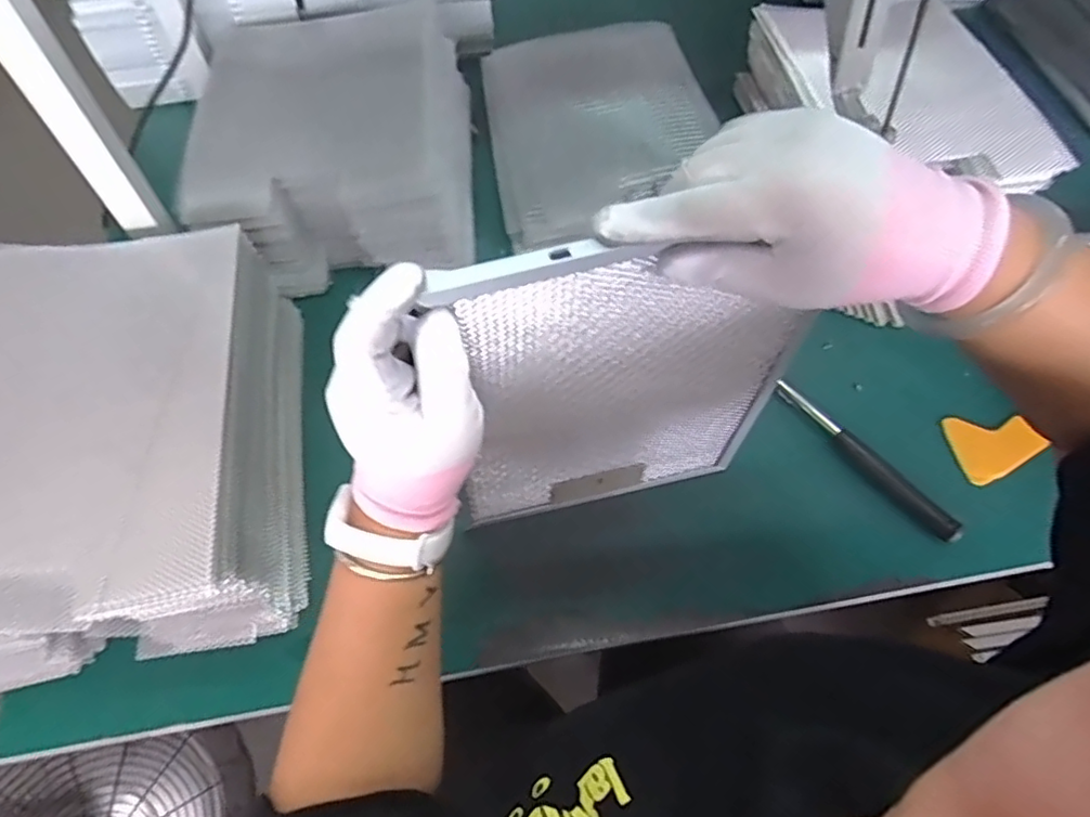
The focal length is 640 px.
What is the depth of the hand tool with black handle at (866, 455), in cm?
61.8
